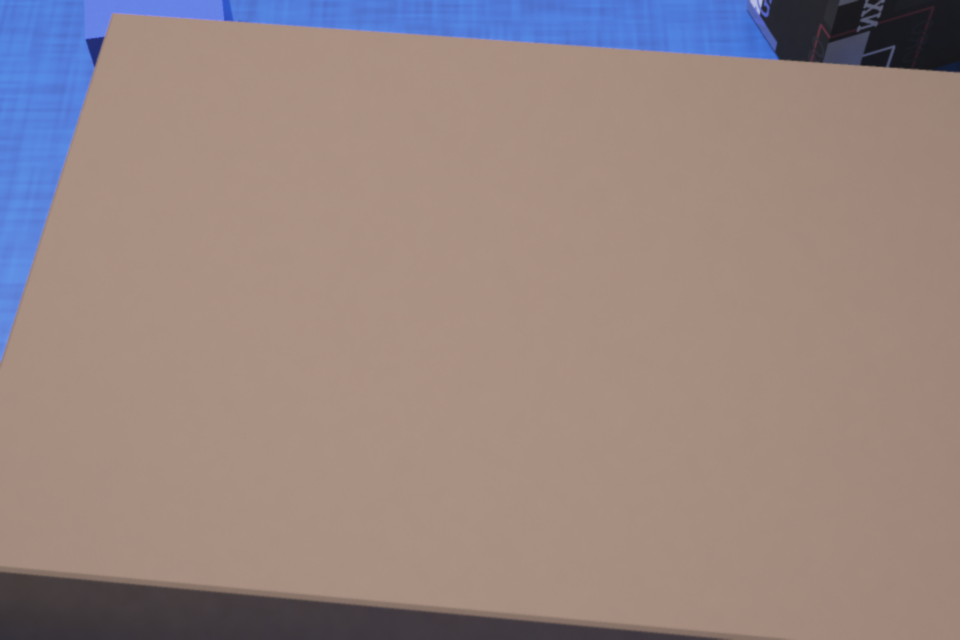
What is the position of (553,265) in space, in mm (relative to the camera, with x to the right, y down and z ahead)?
(16, -12, 319)

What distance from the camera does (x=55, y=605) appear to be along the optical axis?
295 mm

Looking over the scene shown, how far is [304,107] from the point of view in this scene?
344 millimetres

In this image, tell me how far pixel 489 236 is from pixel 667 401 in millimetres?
55

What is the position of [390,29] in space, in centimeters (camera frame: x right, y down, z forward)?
(-2.5, -8.2, 42.3)

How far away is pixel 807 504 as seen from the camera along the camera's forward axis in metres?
0.29

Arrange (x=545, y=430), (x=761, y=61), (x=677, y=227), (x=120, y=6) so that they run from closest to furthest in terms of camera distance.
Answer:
1. (x=545, y=430)
2. (x=677, y=227)
3. (x=761, y=61)
4. (x=120, y=6)

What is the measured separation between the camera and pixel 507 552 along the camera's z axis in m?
0.28

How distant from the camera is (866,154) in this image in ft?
1.10

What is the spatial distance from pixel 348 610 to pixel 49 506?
6.2cm

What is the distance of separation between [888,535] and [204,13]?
8.34 inches

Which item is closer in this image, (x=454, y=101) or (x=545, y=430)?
(x=545, y=430)

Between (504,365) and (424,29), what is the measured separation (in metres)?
0.15

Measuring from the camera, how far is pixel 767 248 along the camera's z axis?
32.1 centimetres

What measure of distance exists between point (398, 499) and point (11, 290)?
0.14 metres

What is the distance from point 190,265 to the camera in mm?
320

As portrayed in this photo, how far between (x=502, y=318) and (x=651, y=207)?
0.144 ft

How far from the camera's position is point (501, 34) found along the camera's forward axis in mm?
422

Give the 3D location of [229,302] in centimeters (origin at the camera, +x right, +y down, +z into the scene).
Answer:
(-5.3, -0.4, 31.4)

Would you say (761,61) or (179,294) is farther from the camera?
(761,61)

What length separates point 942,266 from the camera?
31.9 cm

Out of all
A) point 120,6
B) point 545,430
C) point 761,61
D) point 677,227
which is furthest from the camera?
point 120,6

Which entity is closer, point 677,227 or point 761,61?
point 677,227
